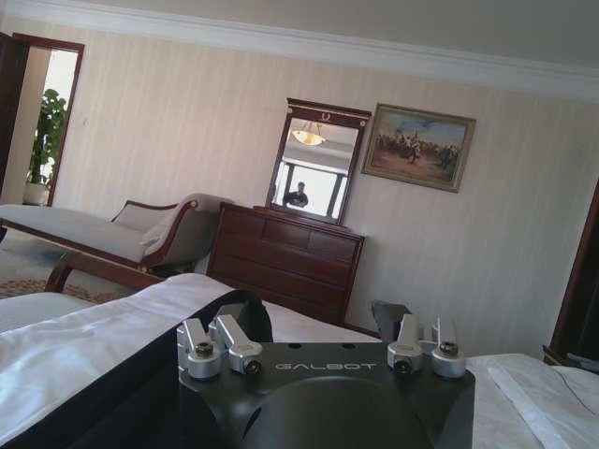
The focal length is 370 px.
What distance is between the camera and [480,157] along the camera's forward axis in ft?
9.76

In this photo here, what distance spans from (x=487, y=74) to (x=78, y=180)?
4.03m

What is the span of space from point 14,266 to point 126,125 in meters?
1.66

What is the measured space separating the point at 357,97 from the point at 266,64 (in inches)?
36.24

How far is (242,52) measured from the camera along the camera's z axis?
3.44 m

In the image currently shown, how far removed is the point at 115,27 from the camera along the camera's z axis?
373.9 centimetres

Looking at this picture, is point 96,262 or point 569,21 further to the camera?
point 569,21

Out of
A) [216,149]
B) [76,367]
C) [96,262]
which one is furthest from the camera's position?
[216,149]

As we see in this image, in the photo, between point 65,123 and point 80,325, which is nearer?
point 80,325

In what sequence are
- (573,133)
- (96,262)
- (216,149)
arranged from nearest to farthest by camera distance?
1. (96,262)
2. (573,133)
3. (216,149)

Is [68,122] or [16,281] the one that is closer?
[16,281]

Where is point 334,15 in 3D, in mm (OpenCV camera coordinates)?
(307, -1675, 2874)

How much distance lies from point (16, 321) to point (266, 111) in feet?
8.87

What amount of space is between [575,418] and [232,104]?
10.863 feet

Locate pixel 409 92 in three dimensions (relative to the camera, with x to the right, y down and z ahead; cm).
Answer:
(96.6, -114.9, 309.9)

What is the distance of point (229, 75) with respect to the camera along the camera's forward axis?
136.50 inches

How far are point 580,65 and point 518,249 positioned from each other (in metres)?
1.46

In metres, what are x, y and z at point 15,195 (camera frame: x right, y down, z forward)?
(-3.401, -0.392, 4.407)

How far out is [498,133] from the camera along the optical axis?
2.94m

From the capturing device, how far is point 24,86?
13.548 ft

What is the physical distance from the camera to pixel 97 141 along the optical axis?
12.438 ft

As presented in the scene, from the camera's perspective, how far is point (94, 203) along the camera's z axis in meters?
3.81

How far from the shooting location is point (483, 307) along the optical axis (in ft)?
9.75
